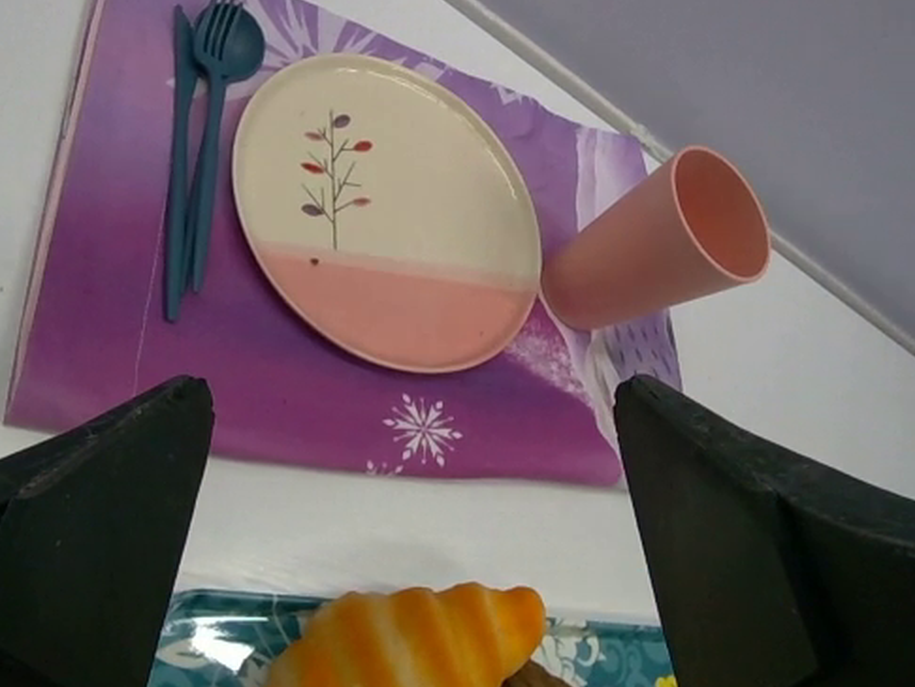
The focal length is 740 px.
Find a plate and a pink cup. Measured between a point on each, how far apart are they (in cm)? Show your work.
Plate: pixel (388, 217), depth ~ 43.9 cm
Pink cup: pixel (686, 236), depth ~ 39.7 cm
Difference across the image ~ 16.4 cm
Depth difference = 43.9 - 39.7 = 4.2 cm
Total distance = sqrt(difference across the image**2 + depth difference**2) = sqrt(16.4**2 + 4.2**2) = 16.9 cm
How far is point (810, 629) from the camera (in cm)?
7.7
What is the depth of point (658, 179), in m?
0.417
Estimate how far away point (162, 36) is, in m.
0.398
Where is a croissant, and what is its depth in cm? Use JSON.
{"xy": [396, 672], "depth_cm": 28.4}
